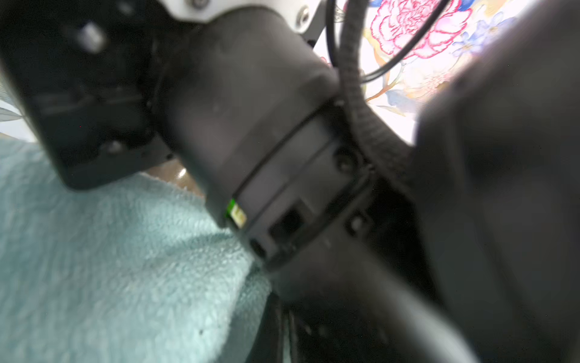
Is it the spot at pixel (421,85) or the spot at pixel (301,341) that's closer to the camera? Return JSON.
Answer:
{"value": "spot at pixel (301,341)"}
what depth is the spot at pixel (450,66) at
Answer in inches. Round it. Return JSON.
Answer:
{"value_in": 16}
What's the depth to the spot at pixel (120,174)? Answer in inches. Round it. Return JSON.
Answer:
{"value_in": 3}
